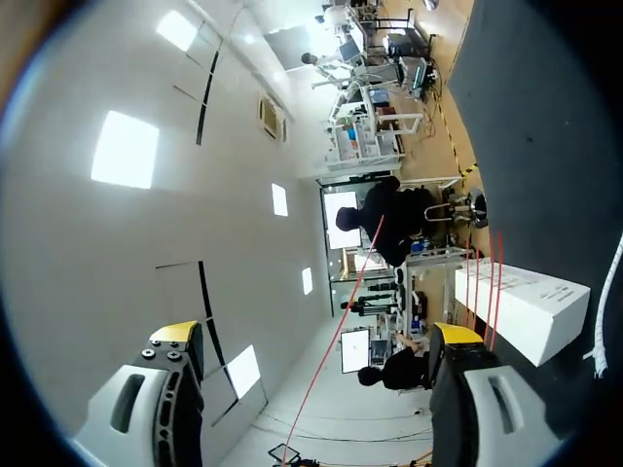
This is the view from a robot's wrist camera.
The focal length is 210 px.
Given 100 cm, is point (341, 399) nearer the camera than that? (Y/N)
N
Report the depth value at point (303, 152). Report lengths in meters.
4.76 m
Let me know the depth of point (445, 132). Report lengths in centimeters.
172 cm
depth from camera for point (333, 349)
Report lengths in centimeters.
414 cm
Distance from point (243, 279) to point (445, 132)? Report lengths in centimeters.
303 cm
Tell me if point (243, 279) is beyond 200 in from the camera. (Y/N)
N
